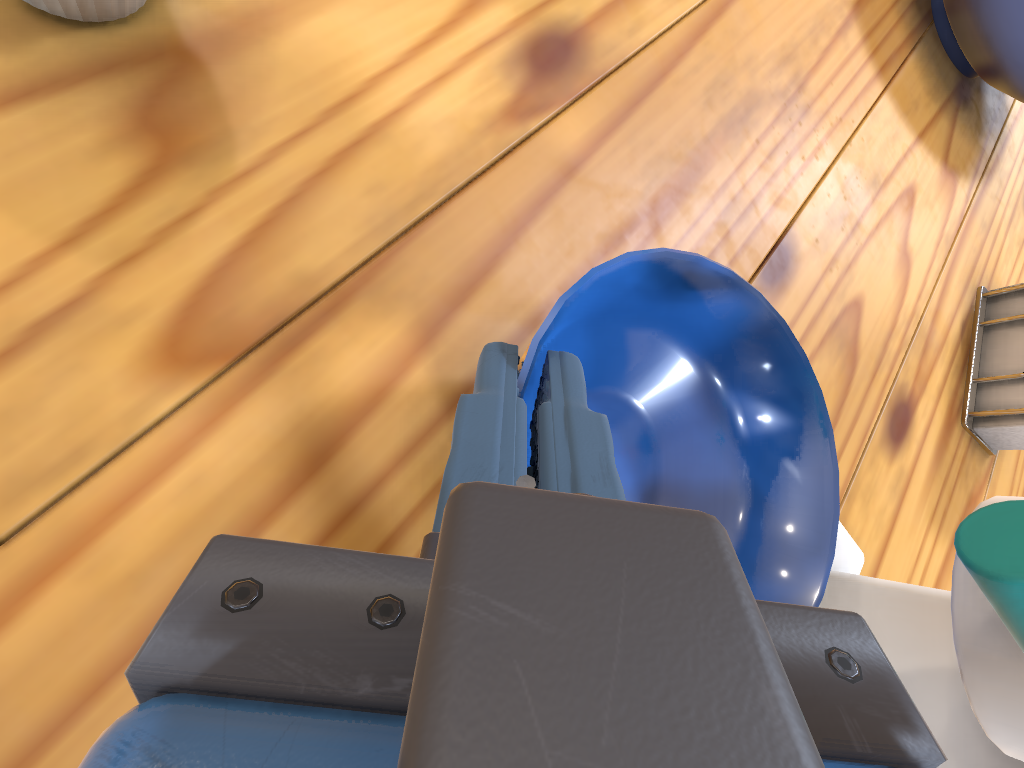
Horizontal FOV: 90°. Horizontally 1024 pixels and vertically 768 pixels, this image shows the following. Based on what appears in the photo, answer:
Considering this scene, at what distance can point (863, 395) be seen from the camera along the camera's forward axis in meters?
0.357

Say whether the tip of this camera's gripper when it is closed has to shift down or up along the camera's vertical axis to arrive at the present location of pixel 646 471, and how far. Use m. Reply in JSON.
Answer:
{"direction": "down", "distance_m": 0.038}

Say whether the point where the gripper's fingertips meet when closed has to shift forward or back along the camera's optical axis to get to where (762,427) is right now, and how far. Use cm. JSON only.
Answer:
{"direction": "forward", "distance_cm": 5.4}

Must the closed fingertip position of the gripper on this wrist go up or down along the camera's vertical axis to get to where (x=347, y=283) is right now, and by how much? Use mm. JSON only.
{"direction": "up", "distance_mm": 40}

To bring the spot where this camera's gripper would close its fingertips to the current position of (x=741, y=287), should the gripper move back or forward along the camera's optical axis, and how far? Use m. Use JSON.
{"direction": "forward", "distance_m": 0.027}

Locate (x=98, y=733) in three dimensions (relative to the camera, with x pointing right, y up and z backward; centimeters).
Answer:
(-11.9, -10.1, -14.7)

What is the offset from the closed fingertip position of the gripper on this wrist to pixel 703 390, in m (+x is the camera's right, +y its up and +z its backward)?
(0.078, -0.002, -0.061)

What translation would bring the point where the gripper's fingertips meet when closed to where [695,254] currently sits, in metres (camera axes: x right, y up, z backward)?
(0.059, 0.045, -0.017)

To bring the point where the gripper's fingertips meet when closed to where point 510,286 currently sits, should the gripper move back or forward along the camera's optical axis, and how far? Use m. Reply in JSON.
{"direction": "forward", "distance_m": 0.076}

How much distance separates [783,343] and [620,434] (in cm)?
7.2

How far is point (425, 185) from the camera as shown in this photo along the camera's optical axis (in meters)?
0.220

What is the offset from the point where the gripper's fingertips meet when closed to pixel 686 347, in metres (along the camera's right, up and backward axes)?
(0.068, 0.016, -0.054)

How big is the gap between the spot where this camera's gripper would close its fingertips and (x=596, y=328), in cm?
5.1

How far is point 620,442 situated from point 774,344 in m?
0.071

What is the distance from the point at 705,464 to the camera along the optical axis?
0.221 meters

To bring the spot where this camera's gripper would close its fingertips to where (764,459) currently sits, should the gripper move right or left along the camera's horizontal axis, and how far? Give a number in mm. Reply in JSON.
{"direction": "right", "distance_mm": 100}

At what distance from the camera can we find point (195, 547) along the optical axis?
0.539ft

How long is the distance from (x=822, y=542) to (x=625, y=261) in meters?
0.129

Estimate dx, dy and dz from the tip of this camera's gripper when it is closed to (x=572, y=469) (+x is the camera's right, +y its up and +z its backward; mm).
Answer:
(9, -17, 51)

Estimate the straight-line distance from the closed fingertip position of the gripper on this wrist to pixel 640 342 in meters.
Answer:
0.072
